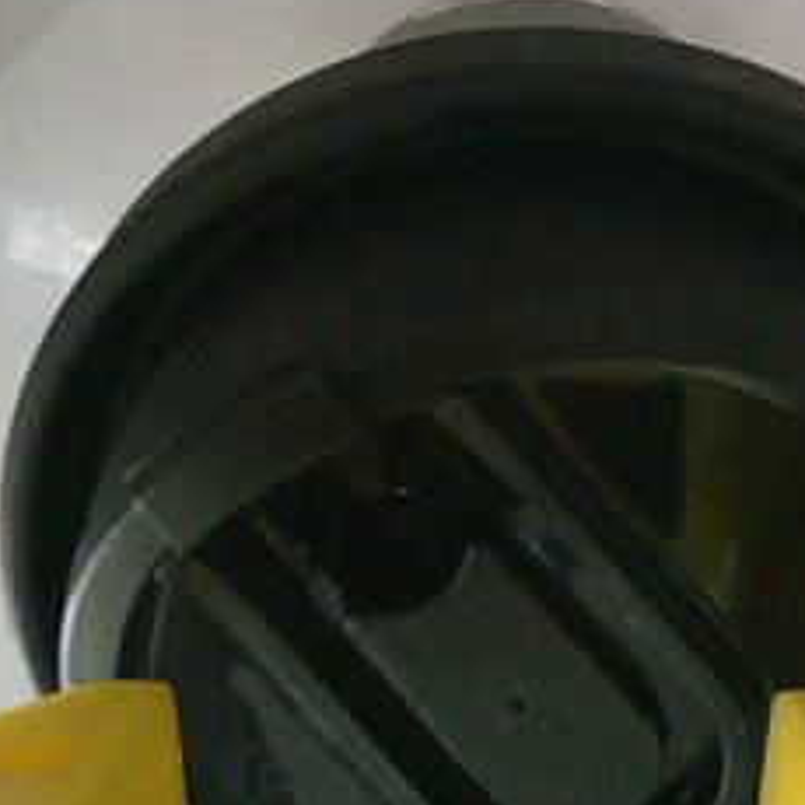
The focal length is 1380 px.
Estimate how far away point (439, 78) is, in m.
0.090
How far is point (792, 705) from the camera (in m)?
0.088
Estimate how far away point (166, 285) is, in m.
0.092
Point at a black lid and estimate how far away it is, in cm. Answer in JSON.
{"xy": [537, 442], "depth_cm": 8.1}
